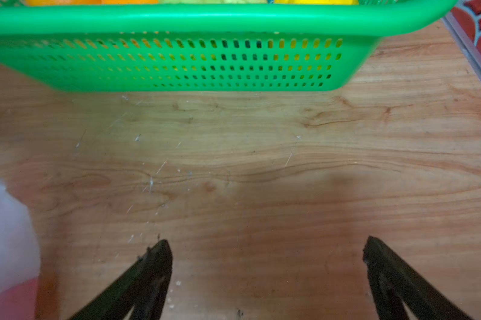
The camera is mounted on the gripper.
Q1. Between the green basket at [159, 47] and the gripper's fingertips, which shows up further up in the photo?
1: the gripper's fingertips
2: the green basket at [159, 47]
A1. 2

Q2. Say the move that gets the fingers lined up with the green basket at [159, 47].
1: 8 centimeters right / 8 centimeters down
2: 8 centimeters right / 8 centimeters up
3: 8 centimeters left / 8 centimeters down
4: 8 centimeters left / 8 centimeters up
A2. 4

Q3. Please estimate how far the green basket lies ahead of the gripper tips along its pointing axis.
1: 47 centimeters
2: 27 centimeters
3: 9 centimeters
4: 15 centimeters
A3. 3

